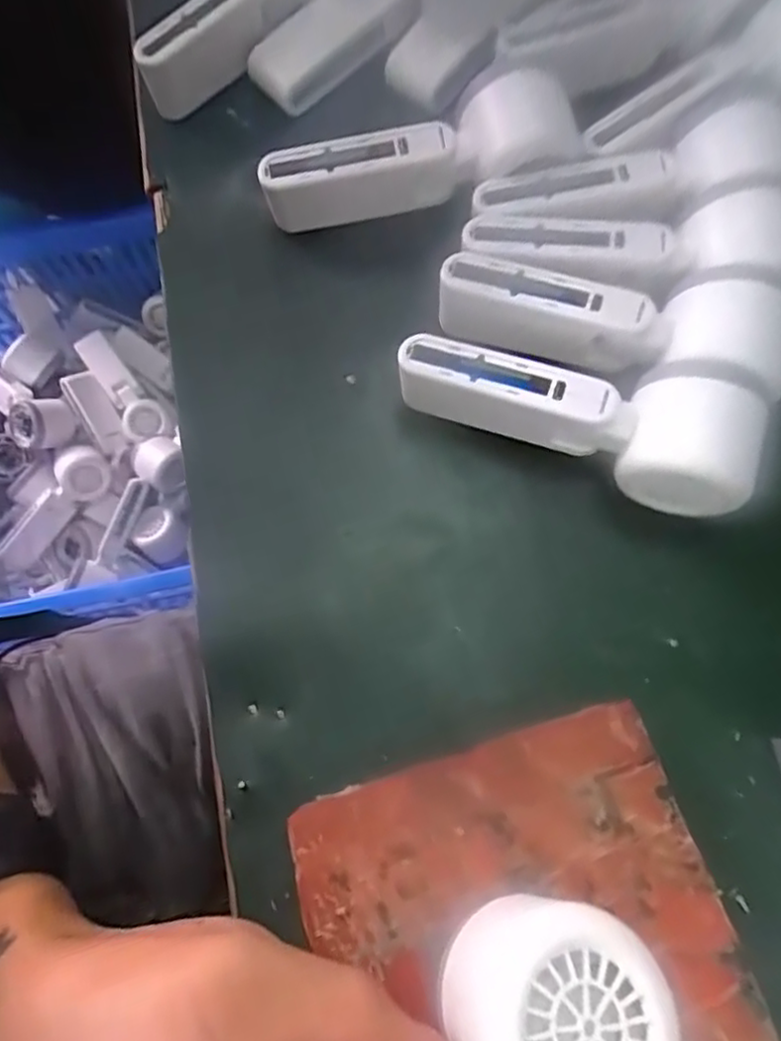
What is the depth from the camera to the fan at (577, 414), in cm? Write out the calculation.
Edge pixels: (400, 391), (763, 448)
Real size across the line of sight: about 17.1 cm
Apparent size = sqrt((763 - 400)^2 + (448 - 391)^2) = 367 px
Focal length: about 650 px
Depth = focal length * real size / apparent size = 650 * 17.1 / 367 = 30.3 cm
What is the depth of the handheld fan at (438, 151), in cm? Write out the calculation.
Edge pixels: (267, 206), (570, 104)
Real size across the line of sight: about 16.7 cm
Apparent size = sqrt((570 - 267)^2 + (206 - 104)^2) = 320 px
Depth = focal length * real size / apparent size = 650 * 16.7 / 320 = 33.9 cm
